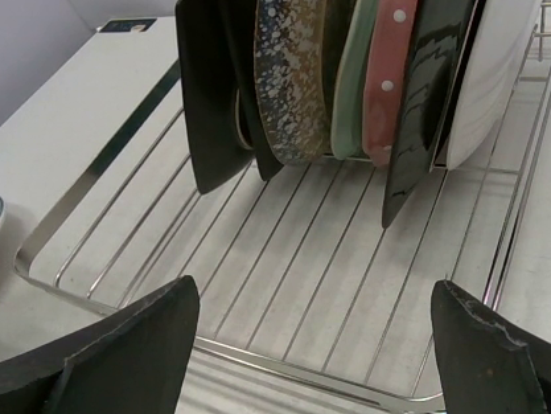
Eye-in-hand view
What depth would a depth sensor at the camera report for the surface at (249, 9)?

about 317 mm

What depth would a depth sensor at the camera report for the surface at (531, 61)?

about 467 mm

What depth would a depth sensor at the camera report for the surface at (233, 76)?

about 349 mm

What depth would a depth sensor at the camera report for the surface at (328, 177)?

about 472 mm

What depth would a depth sensor at the camera report for the surface at (370, 115)?

about 332 mm

What depth would a depth sensor at the camera report for the surface at (334, 175)?

about 471 mm

